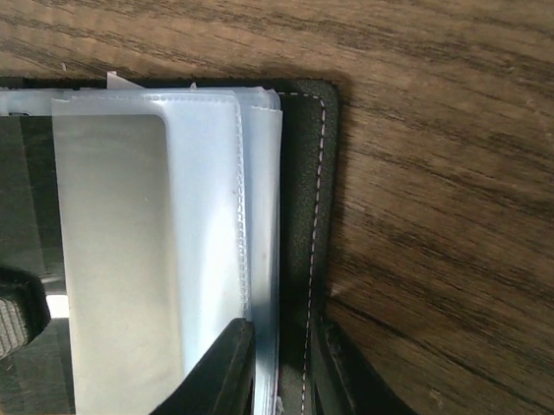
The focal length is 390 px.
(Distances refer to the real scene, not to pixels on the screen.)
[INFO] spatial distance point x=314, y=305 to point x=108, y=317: 5.9 cm.
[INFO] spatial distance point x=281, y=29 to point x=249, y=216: 4.4 cm.
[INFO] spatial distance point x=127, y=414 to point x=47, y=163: 7.7 cm.
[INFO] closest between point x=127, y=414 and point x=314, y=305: Point x=314, y=305.
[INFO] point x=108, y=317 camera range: 10.8 cm.
